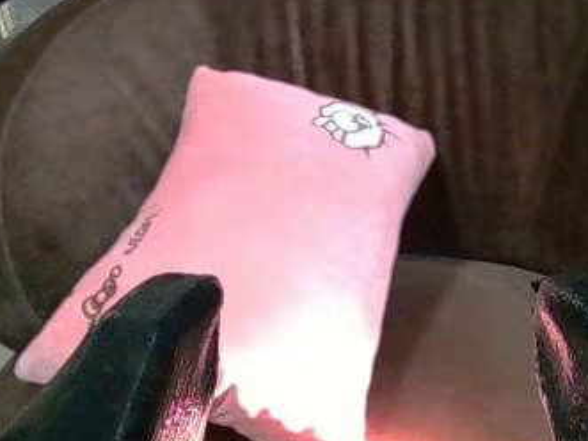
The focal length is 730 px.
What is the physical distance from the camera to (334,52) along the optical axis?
31.78 inches

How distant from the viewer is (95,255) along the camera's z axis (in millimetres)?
739

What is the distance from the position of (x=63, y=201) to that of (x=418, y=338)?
0.37 m

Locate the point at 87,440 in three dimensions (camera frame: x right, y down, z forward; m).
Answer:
(-0.018, 0.019, 0.064)

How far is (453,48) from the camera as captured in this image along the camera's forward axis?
773 mm

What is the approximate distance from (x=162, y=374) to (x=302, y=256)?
0.52m

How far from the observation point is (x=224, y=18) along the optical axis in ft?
2.69

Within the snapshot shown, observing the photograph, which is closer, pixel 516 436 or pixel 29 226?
pixel 516 436

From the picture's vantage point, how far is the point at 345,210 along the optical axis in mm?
636

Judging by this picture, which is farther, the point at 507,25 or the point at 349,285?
the point at 507,25

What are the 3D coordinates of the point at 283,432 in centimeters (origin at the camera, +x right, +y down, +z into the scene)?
(-0.7, 15.7, 53.2)

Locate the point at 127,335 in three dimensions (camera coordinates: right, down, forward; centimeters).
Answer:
(-1.8, 1.3, 7.9)

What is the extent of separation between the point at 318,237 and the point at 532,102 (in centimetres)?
29.7

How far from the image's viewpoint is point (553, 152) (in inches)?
29.16

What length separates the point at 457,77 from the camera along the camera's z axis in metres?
0.77

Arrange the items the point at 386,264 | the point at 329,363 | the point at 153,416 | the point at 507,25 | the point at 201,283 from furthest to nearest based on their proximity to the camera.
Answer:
1. the point at 507,25
2. the point at 386,264
3. the point at 329,363
4. the point at 201,283
5. the point at 153,416

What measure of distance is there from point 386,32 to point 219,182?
280 millimetres

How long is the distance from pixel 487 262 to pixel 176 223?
382 millimetres

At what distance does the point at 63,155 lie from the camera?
72.6 cm

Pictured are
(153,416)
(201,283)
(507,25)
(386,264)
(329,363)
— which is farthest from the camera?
(507,25)

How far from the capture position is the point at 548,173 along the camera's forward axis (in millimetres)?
750

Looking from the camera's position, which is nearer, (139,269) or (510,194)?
(139,269)

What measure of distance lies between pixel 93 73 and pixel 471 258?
46.1 centimetres
